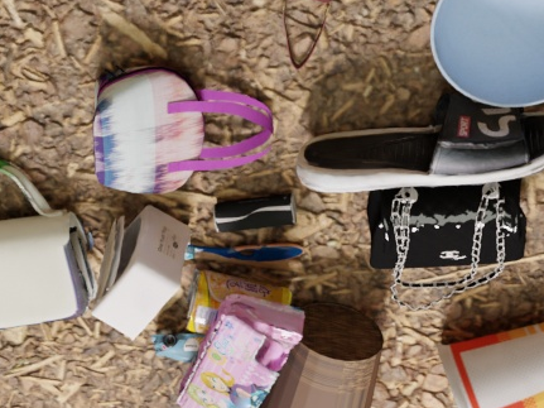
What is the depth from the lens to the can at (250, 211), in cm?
116.6
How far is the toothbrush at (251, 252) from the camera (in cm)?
120.7
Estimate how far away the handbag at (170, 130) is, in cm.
109.9
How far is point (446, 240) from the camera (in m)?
1.046
